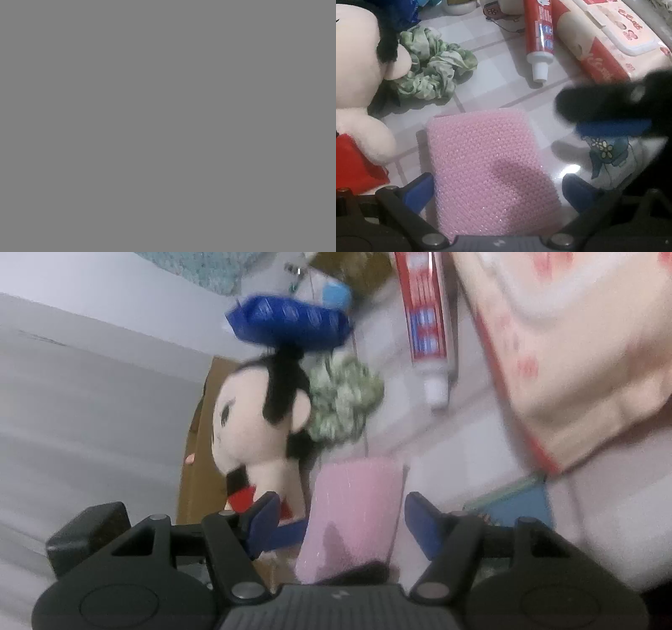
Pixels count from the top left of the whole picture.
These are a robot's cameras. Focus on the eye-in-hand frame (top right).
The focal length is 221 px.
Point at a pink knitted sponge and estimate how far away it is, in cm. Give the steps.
Location: (490, 159)
Edges: (435, 181), (543, 168)
Apparent size = √((543 − 435)² + (181 − 168)²) = 109 px
Actual size ≈ 6.8 cm
Distance = focal length × actual size / apparent size = 221 × 6.8 / 109 = 13.8 cm
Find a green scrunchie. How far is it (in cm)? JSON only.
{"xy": [435, 70], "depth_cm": 18.9}
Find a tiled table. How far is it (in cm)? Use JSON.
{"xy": [505, 70], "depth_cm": 22.3}
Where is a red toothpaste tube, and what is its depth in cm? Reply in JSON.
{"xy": [537, 21], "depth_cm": 20.5}
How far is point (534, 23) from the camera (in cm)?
20.5
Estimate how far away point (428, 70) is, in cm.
18.9
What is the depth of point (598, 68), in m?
0.206
